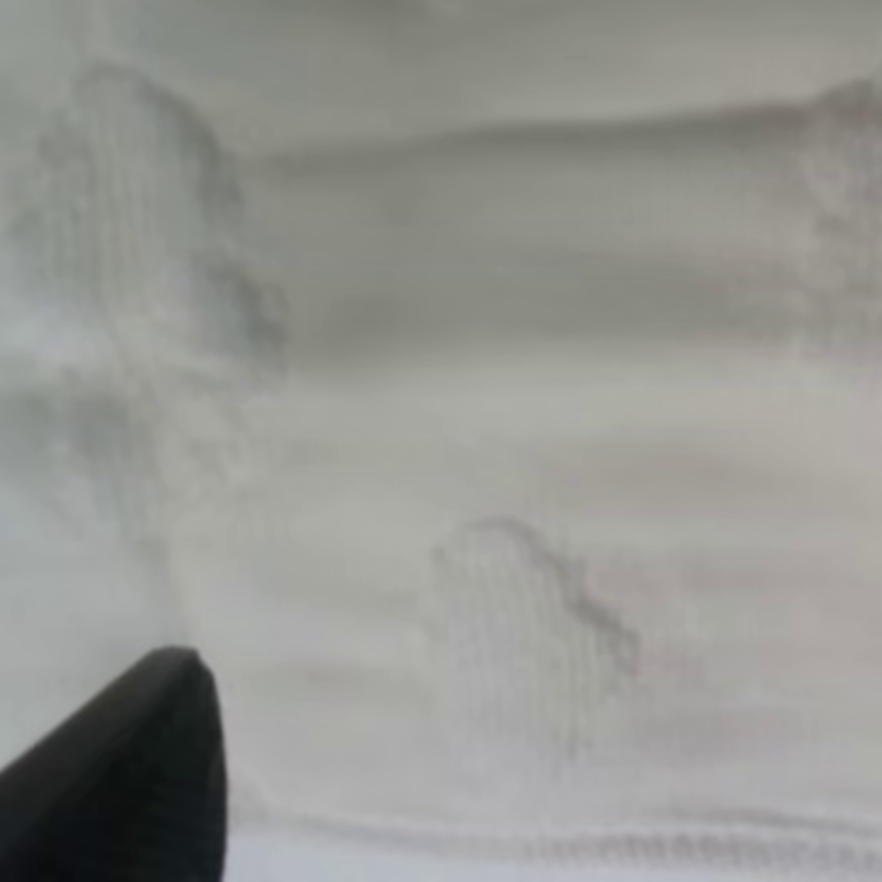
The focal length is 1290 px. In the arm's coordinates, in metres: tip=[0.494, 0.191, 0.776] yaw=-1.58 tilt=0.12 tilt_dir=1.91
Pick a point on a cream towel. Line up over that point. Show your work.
Cream towel: at (603, 349)
Spot straight below the gripper: (648, 533)
Error right in the picture ≈ -0.006 m
Error up in the picture ≈ 0.023 m
Picture right, in the arm's axes = (cos(yaw), sin(yaw)) = (cos(-1.58), sin(-1.58)) = (-0.009, -1.000)
Picture up, in the arm's axes = (-sin(yaw), cos(yaw)) = (1.000, -0.009)
Move = error right × picture right + error up × picture up = -0.006 × (-0.009, -1.000) + 0.023 × (1.000, -0.009) = (0.023, 0.006) m
Goal = tip + move = (0.494, 0.191) + (0.023, 0.006) = (0.517, 0.197) m
Length of the move = √(0.023² + 0.006²) = 0.024 m
Lined up to begin with (within 0.02 m)? 0.024 ≥ 0.02, so no
